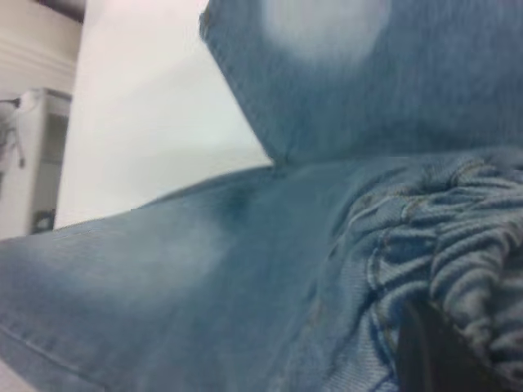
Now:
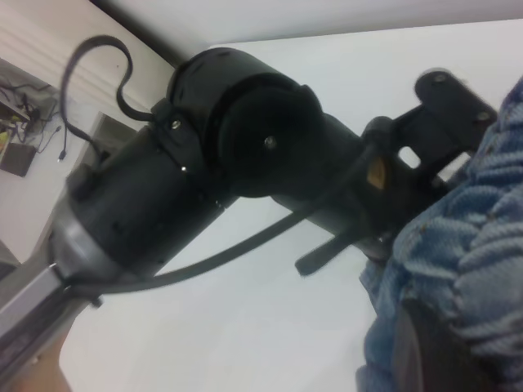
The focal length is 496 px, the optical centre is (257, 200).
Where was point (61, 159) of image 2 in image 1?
[22, 166]
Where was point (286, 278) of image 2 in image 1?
[168, 101]
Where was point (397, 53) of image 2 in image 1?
out of view
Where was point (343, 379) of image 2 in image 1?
[214, 137]
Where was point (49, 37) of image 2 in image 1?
out of view
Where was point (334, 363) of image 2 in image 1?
[207, 132]
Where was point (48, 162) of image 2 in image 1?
[13, 176]
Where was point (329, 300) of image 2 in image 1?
[195, 93]
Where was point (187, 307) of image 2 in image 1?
[114, 177]
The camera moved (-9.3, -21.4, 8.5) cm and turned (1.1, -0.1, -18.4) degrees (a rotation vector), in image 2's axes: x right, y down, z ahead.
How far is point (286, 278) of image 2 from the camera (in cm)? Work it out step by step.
Same point in image 1: (168, 101)
Lens distortion: small
With the camera's turn undone = (168, 101) rotated by (-1.1, 0.1, 18.4) degrees = (203, 88)
Shift in y = 88 − 278 = -190 px
Pixels from centre = 88 − 200 = -112 px
Depth = (focal length × move down − pixels from centre × move ahead) / shift = (496 × (-21.4) − (-112) × 8.5) / (-190) = (-10614.4 − (-952)) / (-190) = -9662.4 / (-190) = 50.9 cm
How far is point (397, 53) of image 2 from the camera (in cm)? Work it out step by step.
Same point in image 1: out of view, so can't triangulate
Depth ≈ 51.4 cm
